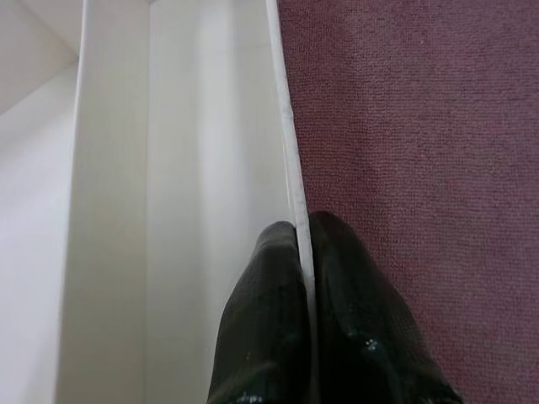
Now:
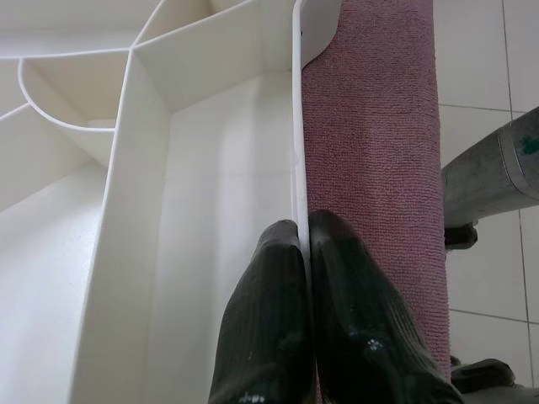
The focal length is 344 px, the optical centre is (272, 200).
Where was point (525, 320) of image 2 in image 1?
out of view
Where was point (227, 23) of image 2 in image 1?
out of view
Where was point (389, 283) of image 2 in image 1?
on the gripper
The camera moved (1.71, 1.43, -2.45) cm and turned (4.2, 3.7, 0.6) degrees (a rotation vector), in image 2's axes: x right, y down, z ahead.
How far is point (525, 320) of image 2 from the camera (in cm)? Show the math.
Match in image 1: out of view, so can't triangulate
Depth: about 74.0 cm
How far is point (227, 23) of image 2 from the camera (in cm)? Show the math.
Match in image 1: out of view, so can't triangulate
Depth: about 13.9 cm
